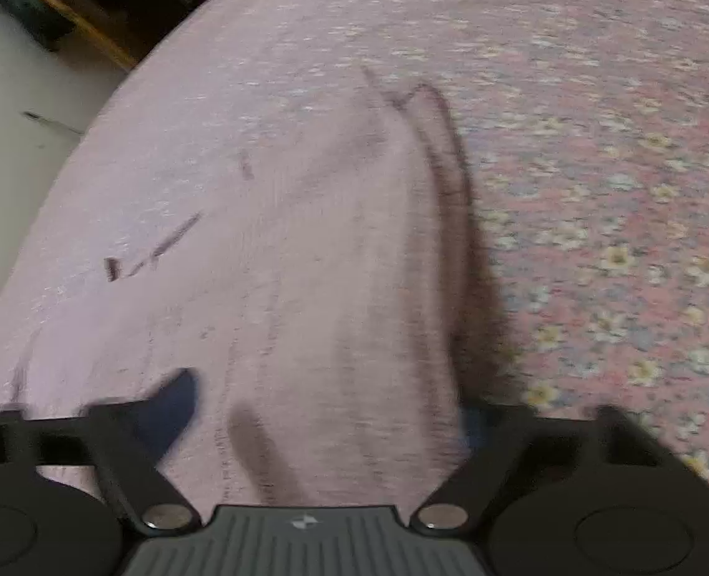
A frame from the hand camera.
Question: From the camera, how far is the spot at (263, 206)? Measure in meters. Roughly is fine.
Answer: Roughly 0.23 meters from the viewpoint.

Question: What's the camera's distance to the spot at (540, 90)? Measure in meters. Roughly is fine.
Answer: It's about 0.18 meters away.

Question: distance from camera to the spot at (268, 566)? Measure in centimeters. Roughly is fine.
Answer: Somewhere near 5 centimeters.

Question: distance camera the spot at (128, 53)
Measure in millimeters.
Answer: The camera is 2451 millimeters from the spot at (128, 53).

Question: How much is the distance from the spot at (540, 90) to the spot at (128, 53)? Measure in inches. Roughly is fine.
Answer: The distance is about 120 inches.

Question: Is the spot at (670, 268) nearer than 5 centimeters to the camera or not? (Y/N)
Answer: N

